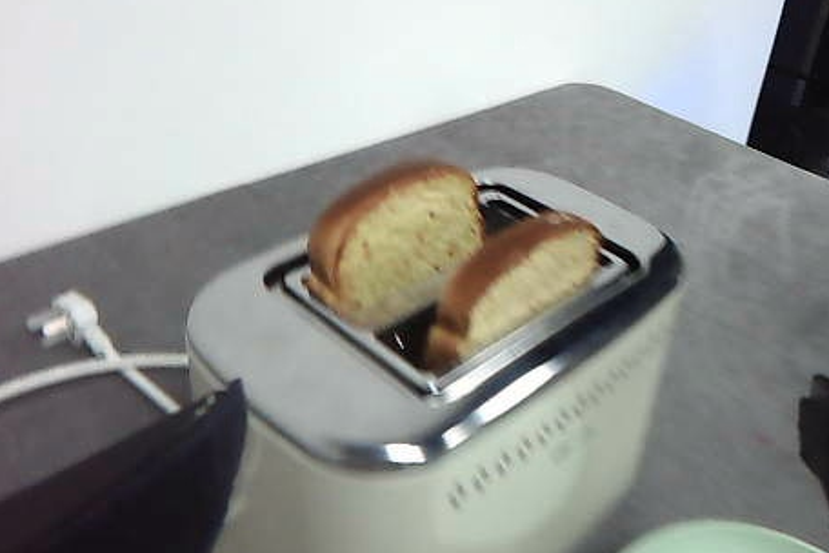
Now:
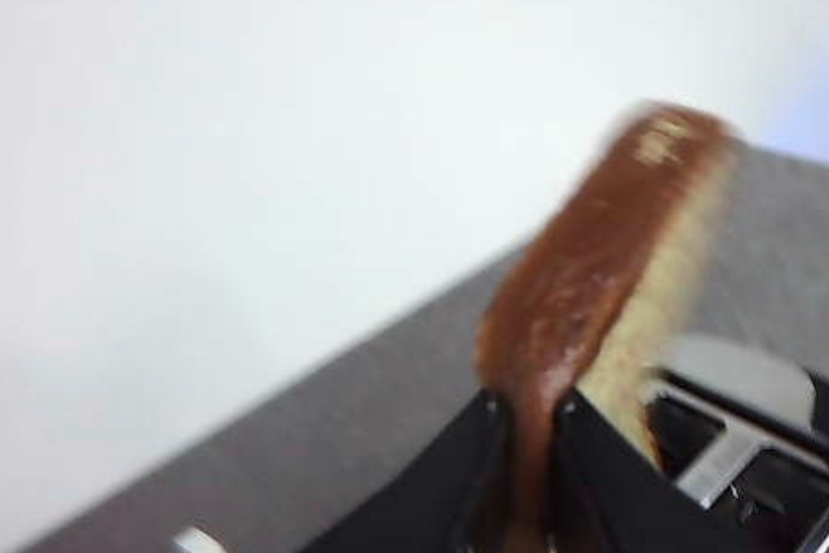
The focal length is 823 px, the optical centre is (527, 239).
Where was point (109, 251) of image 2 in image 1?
[27, 33]
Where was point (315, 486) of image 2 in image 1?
[185, 283]
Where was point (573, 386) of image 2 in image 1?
moved
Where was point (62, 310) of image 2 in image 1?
out of view
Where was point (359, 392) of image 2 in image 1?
[236, 220]
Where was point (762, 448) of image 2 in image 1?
hidden
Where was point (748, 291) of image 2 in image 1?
hidden
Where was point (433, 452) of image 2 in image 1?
on the gripper
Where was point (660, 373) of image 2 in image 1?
[496, 187]
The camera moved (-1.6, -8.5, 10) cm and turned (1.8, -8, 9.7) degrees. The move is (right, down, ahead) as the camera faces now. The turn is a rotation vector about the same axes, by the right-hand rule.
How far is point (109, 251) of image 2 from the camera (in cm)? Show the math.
In image 1: (27, 33)
Lens distortion: small
Without the rotation = (27, 33) rotated by (-1.8, 8, -9.7) degrees = (152, 145)
Disparity in y = 145 - 251 = -106 px
Pixels from centre = 145 - 239 = -94 px
Depth = (focal length · move down - pixels from centre · move ahead) / disparity = (823 · (-8.5) - (-94) · 10) / (-106) = (-6995.5 - (-940)) / (-106) = -6055.5 / (-106) = 57.1 cm
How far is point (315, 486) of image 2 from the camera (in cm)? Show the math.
In image 1: (185, 283)
Lens distortion: small
Without the rotation = (185, 283) rotated by (-1.8, 8, -9.7) degrees = (326, 352)
Disparity in y = 352 - 486 = -134 px
Pixels from centre = 352 - 239 = 113 px
Depth = (focal length · move down - pixels from centre · move ahead) / disparity = (823 · (-8.5) - 113 · 10) / (-134) = (-6995.5 - 1130) / (-134) = -8125.5 / (-134) = 60.6 cm
